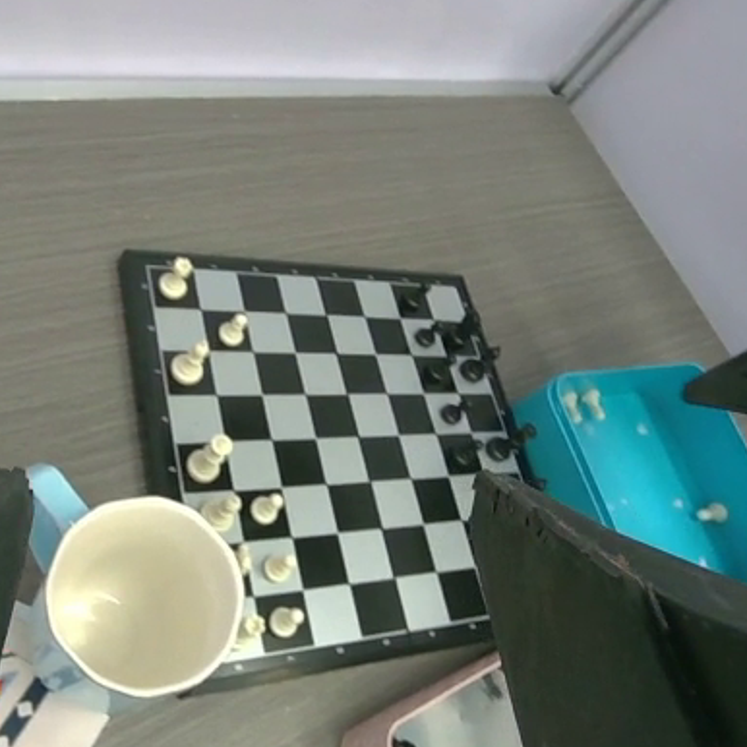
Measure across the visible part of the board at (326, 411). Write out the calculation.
True size ~ 27.5 cm
Edge pixels: (299, 264), (372, 658)
Size in pixels = sqrt((372 - 299)**2 + (658 - 264)**2) = 401 px
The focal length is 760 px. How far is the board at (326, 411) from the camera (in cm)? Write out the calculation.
Distance from the camera = focal length * true size / size in pixels = 760 * 27.5 / 401 = 52.1 cm
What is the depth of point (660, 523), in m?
0.604
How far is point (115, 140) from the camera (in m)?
0.564
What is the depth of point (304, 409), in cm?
50.0
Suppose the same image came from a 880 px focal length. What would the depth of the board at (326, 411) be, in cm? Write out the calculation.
Distance from the camera = focal length * true size / size in pixels = 880 * 27.5 / 401 = 60.3 cm
